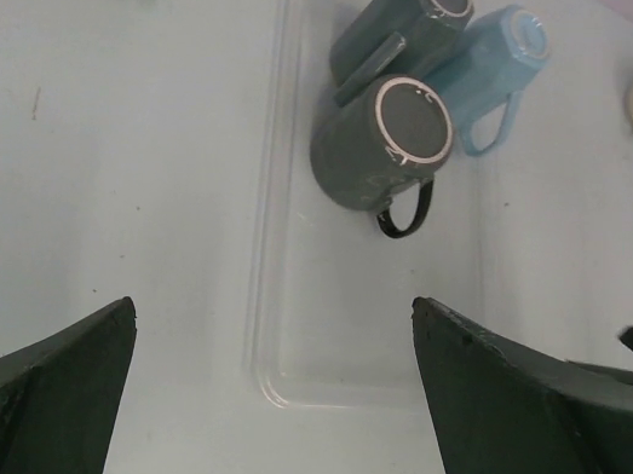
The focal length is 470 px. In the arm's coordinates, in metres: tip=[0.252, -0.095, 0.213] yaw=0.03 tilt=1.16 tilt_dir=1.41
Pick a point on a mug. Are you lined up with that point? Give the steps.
Mug: pixel (385, 144)
Spot straight below the gripper: (163, 344)
Gap right in the picture ≈ 0.138 m
Gap up in the picture ≈ 0.139 m
Picture right, in the arm's axes = (cos(yaw), sin(yaw)) = (cos(0.03), sin(0.03)) = (1.000, 0.030)
Picture up, in the arm's axes = (-sin(yaw), cos(yaw)) = (-0.030, 1.000)
Move = gap right × picture right + gap up × picture up = 0.138 × (1.000, 0.030) + 0.139 × (-0.030, 1.000) = (0.134, 0.143) m
Target = tip + move = (0.252, -0.095) + (0.134, 0.143) = (0.386, 0.048) m
Length of the move = √(0.134² + 0.143²) = 0.196 m
Lined up (within 0.02 m)? 0.196 ≥ 0.02, so no
